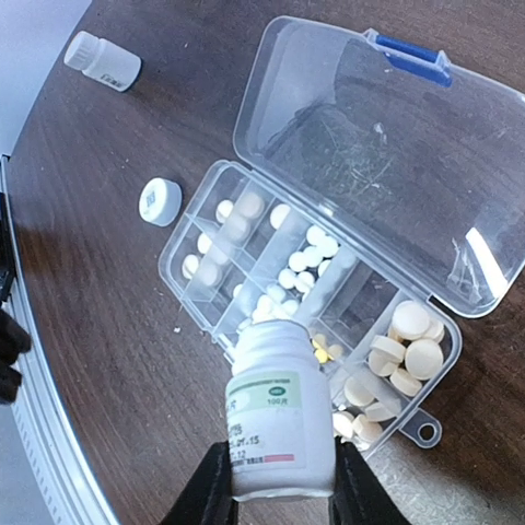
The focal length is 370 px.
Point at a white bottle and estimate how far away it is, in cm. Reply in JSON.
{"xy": [278, 399], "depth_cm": 8.4}
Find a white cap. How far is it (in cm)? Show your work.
Position in the image: (161, 196)
Edges: (153, 223), (167, 181)
Apparent span = sqrt((167 - 153)^2 + (223 - 181)^2) = 44 px
Real span ≈ 2.5 cm
Depth = focal length * real span / apparent span = 370 * 2.5 / 44 = 21.0 cm
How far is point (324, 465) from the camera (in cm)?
7.5
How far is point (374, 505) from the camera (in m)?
0.061
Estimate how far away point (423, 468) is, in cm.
11.1
